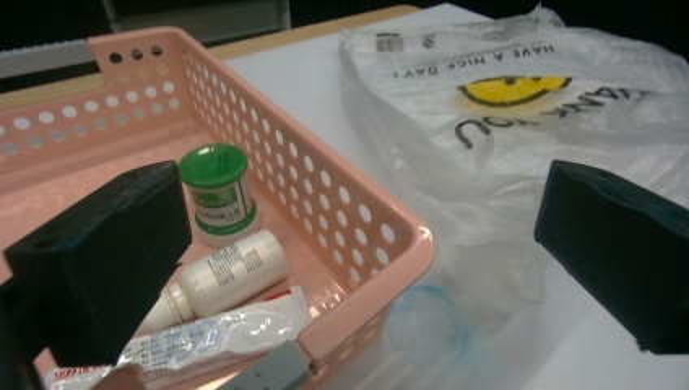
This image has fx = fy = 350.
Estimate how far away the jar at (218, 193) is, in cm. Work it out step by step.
Real span: about 3.5 cm
Edge pixels: (192, 202), (249, 184)
Span in pixels = sqrt((249 - 192)^2 + (202 - 184)^2) = 60 px
Distance = focal length * real span / span in pixels = 350 * 3.5 / 60 = 20.4 cm
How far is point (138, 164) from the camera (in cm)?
28.4
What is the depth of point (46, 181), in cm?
26.3
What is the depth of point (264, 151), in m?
0.23
